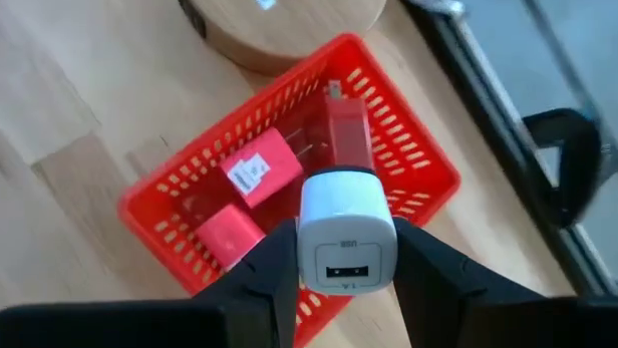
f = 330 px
> From where the camera stands, is the spot at 532,159 or the white USB adapter at 344,235 closer?
The white USB adapter at 344,235 is in front.
> What distance is the spot at 599,172 from the camera at?
Estimated at 239mm.
> How far off is the spot at 412,159 from whoever took this picture?
I'd say 209mm.
> Estimate the distance between the camera and the spot at 41,230.
About 188mm.
> Please report the distance between the lens and the spot at 185,234.
187mm, roughly.
